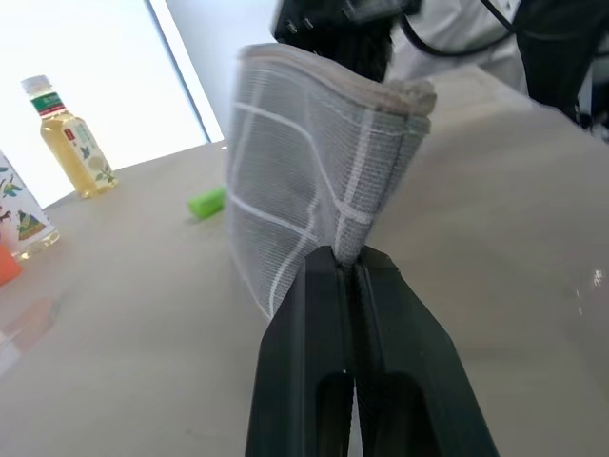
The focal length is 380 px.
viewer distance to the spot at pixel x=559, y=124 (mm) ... 271
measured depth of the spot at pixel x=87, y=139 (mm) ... 624
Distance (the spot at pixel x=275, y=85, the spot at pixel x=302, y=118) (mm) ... 25
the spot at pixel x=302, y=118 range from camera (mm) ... 122
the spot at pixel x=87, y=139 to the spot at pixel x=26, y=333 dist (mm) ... 460
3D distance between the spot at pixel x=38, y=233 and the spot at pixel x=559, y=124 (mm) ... 541
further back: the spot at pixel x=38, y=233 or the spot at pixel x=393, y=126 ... spot at pixel x=38, y=233
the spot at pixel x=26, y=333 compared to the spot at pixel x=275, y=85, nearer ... spot at pixel x=275, y=85
